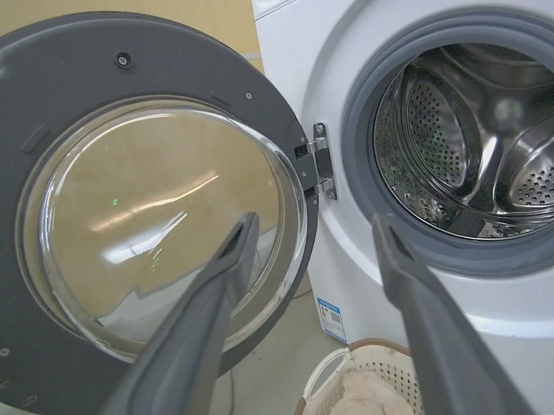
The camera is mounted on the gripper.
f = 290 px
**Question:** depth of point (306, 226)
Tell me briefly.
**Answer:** Close to 495 mm.

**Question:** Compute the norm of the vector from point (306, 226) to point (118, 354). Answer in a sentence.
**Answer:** That's roughly 324 mm.

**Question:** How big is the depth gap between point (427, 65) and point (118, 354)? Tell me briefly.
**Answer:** 250 mm, approximately.

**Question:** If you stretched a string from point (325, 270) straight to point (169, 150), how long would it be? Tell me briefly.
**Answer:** approx 396 mm

